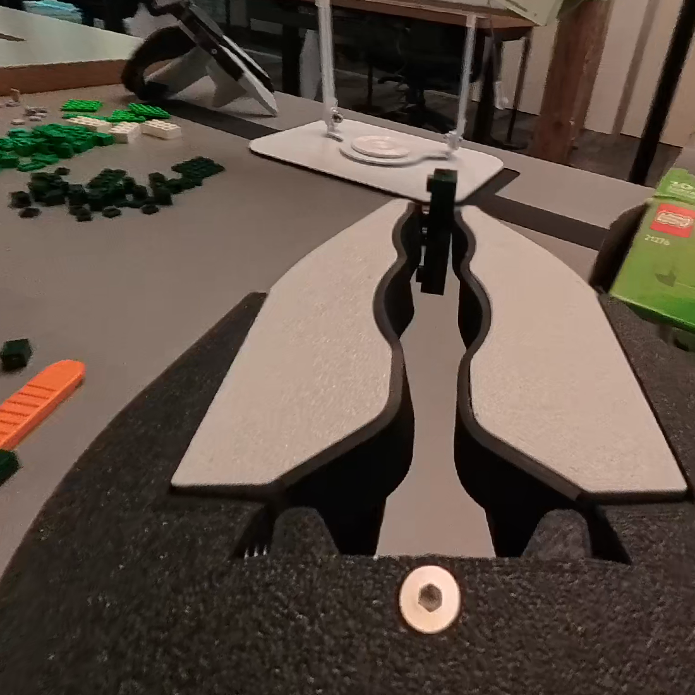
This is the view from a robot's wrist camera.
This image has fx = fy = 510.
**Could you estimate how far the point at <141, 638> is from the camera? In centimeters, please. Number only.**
5.7

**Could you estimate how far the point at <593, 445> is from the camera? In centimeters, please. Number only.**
6.7

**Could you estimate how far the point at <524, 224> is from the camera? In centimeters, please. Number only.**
38.5

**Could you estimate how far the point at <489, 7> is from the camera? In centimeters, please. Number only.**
35.7

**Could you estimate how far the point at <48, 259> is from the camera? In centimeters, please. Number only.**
32.4

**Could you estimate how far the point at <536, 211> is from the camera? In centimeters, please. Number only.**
40.7

